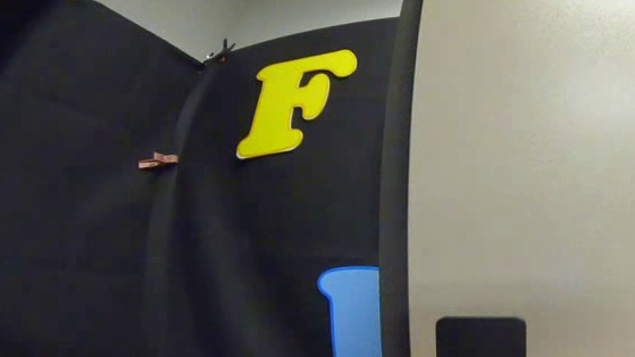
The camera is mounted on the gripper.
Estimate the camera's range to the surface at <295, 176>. 82.7 cm.
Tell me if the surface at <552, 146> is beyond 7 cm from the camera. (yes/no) Yes.
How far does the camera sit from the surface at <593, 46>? 14.3 cm.
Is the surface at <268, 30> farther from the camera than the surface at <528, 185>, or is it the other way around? The surface at <268, 30>.
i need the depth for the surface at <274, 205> 82.6 cm.
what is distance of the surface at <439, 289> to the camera 14.3 cm.
